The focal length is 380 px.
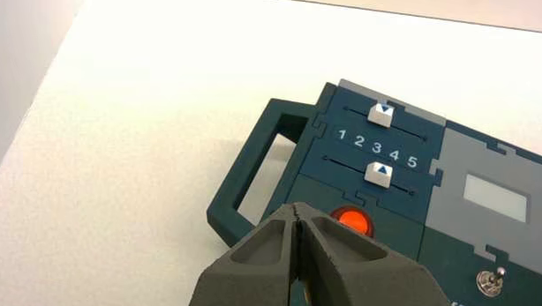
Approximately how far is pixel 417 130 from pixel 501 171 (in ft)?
0.246

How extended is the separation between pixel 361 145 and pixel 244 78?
0.185m

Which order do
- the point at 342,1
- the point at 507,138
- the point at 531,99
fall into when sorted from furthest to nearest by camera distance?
the point at 342,1, the point at 531,99, the point at 507,138

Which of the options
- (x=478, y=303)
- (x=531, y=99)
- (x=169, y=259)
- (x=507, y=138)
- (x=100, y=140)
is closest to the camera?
(x=478, y=303)

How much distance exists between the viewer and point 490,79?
1.540 feet

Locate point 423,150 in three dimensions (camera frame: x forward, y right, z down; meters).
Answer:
(0.316, 0.126, -0.002)

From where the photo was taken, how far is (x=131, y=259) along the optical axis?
1.073 feet

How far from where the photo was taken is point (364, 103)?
0.335 m

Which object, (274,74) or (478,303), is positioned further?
(274,74)

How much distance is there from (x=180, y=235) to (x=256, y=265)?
0.888 ft

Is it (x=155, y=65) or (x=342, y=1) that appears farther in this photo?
(x=342, y=1)

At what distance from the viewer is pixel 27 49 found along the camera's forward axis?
1.277ft

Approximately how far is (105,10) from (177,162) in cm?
24.9

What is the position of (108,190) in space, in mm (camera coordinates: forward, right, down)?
(358, -153, 36)

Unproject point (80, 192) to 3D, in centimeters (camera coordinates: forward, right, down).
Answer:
(35.5, -17.8, 3.7)

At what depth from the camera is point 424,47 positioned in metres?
0.494

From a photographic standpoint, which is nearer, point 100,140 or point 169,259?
point 169,259

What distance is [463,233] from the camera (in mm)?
280

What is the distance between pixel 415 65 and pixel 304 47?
0.140 m

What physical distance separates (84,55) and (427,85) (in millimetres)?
407

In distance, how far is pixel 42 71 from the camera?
1.379 feet

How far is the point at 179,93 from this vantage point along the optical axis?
0.423m

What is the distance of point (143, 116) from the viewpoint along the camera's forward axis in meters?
0.404
